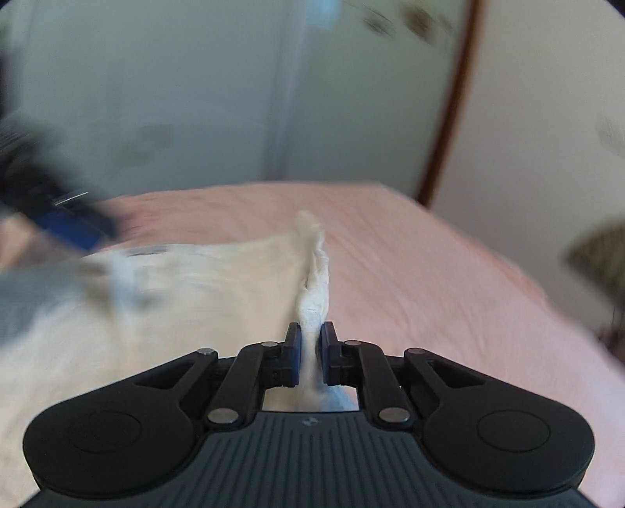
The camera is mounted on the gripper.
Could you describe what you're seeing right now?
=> My black gripper is holding up a fold of cream-coloured fabric in front of a pink cover, with pale panels and a white wall blurred behind.
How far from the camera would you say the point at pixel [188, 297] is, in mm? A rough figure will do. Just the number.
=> 191
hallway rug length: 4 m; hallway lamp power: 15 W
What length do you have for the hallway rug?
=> 4 m
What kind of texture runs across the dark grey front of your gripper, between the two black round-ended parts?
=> Fine vertical ridges
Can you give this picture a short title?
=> Gripper pinching cream cloth
